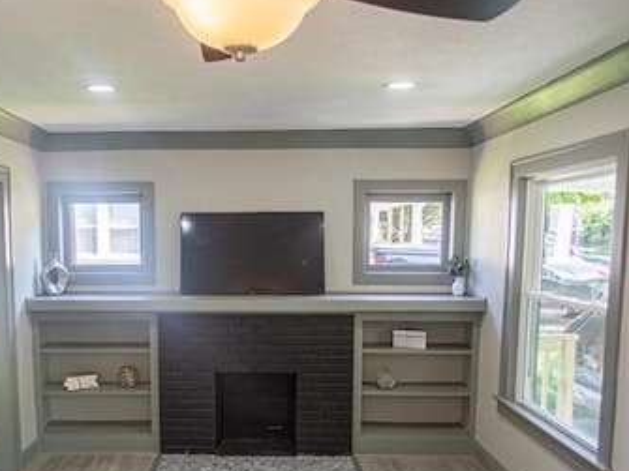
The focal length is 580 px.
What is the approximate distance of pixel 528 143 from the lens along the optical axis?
3938 millimetres

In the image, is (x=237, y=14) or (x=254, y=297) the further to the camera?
(x=254, y=297)

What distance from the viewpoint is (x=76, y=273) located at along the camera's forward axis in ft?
15.5

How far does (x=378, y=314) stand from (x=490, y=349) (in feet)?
2.80

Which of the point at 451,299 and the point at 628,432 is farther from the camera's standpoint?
the point at 451,299

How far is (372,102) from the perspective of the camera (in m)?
3.86

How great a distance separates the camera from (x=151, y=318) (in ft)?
14.5

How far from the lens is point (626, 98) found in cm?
295

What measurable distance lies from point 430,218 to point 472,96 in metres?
1.48

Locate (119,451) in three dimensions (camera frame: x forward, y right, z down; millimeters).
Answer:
(4373, -1578, 1745)

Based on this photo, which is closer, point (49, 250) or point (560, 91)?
point (560, 91)

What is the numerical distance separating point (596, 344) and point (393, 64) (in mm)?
1815

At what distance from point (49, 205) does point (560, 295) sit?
3.87m

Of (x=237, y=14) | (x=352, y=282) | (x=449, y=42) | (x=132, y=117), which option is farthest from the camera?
(x=352, y=282)

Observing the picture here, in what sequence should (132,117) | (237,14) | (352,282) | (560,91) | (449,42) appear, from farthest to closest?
(352,282) > (132,117) > (560,91) > (449,42) > (237,14)

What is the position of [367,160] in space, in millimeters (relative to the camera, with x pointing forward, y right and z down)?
(4958, 406, -598)

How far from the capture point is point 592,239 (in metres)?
3.37

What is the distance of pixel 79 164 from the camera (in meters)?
4.70

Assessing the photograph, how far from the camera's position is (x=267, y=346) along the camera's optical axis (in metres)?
4.46

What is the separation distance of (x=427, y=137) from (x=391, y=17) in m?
2.63

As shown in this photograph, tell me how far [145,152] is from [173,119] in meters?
0.67

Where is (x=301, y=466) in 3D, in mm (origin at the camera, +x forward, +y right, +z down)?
(4272, -105, 1762)

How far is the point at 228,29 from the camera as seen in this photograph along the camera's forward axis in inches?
48.5
